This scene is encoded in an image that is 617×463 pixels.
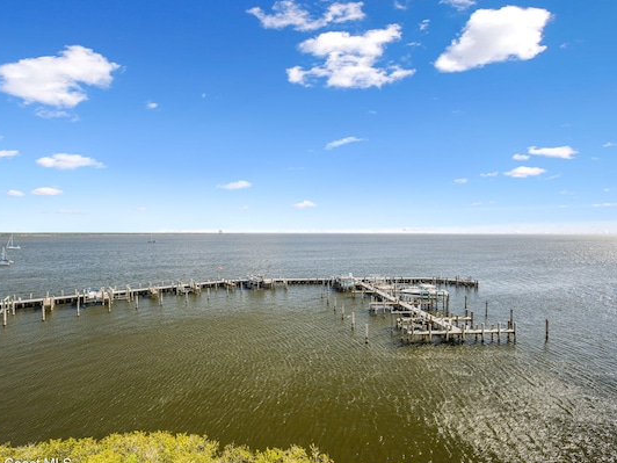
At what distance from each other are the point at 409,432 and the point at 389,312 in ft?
99.9

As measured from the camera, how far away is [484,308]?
55033 millimetres

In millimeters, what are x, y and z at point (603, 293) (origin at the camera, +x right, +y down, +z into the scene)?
(52238, 11171, 67772)

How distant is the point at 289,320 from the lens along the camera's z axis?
150 feet

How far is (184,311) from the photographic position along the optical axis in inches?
1976

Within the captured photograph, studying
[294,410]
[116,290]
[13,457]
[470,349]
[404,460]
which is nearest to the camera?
[13,457]

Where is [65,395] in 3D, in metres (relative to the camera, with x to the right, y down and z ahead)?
(-17.24, 11.65, 24.29)

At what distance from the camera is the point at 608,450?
20.9m

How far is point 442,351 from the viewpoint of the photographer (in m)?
36.1

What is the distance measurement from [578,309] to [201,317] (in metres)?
53.1

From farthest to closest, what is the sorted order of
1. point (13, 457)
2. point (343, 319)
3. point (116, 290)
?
1. point (116, 290)
2. point (343, 319)
3. point (13, 457)

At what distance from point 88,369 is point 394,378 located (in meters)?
25.2

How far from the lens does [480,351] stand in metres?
36.4

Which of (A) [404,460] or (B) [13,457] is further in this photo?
(A) [404,460]

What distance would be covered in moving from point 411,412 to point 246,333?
69.5 feet

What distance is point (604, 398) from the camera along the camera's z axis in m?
26.9

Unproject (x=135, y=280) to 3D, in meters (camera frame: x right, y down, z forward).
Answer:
(-38.15, 10.90, 76.78)

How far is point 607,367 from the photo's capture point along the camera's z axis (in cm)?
3268

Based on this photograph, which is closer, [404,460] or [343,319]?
[404,460]

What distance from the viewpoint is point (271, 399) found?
81.6 ft

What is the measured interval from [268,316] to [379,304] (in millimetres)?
16180

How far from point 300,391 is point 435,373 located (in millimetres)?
11760

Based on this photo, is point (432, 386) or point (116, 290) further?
point (116, 290)
